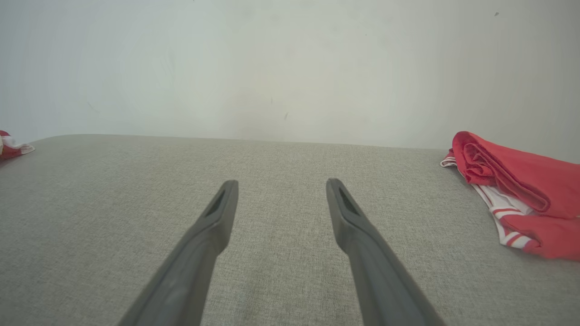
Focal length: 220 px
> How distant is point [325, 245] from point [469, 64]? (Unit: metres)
It comes to 0.474 metres.
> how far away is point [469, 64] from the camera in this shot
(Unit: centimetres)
41.3 centimetres from the camera.
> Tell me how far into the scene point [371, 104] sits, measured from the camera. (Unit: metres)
Approximately 0.482 metres.
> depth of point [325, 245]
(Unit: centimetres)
The camera is 18.4 centimetres from point [325, 245].
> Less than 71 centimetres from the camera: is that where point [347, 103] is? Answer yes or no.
Yes.
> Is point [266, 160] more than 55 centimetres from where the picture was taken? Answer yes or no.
No.
